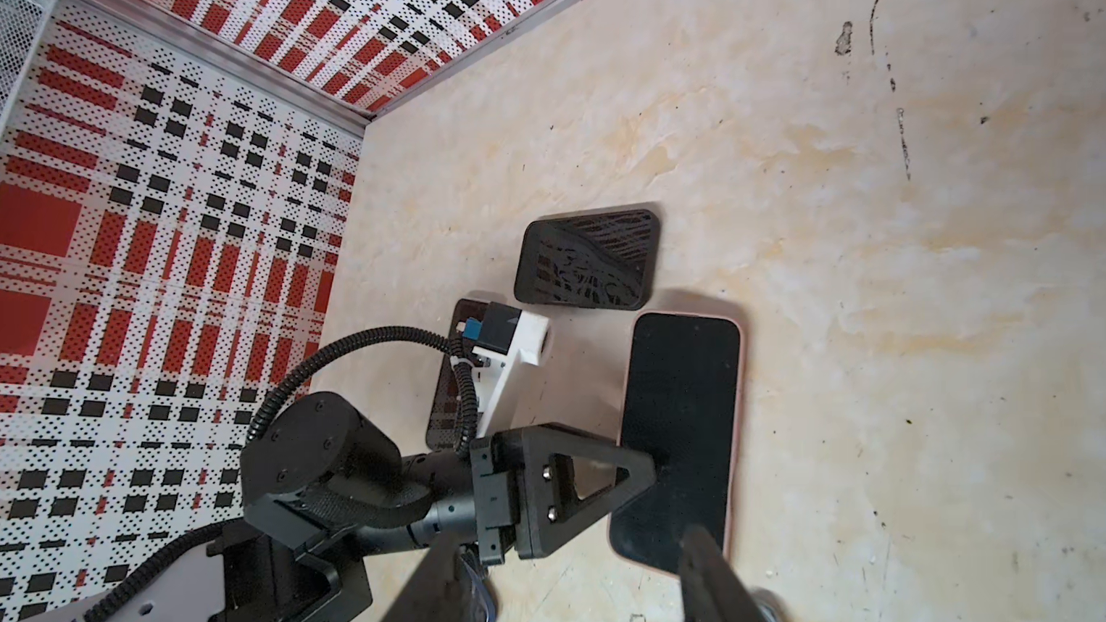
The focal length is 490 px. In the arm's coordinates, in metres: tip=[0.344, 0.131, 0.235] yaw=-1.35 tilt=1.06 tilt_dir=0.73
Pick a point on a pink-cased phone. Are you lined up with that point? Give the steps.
Pink-cased phone: pixel (683, 417)
Where the gripper would land if lowered vertically: (844, 522)
Gap right in the image ≈ -0.079 m
Gap up in the image ≈ 0.057 m
Image right, in the arm's axes = (cos(yaw), sin(yaw)) = (cos(-1.35), sin(-1.35)) = (0.219, -0.976)
Image up, in the arm's axes = (-sin(yaw), cos(yaw)) = (0.976, 0.219)
Move = gap right * image right + gap up * image up = -0.079 * (0.219, -0.976) + 0.057 * (0.976, 0.219) = (0.038, 0.090) m
Target = tip + move = (0.344, 0.131) + (0.038, 0.090) = (0.382, 0.221) m
Length of the move = sqrt(0.038^2 + 0.090^2) = 0.098 m
Lined up (within 0.02 m)? 0.098 >= 0.02, so no
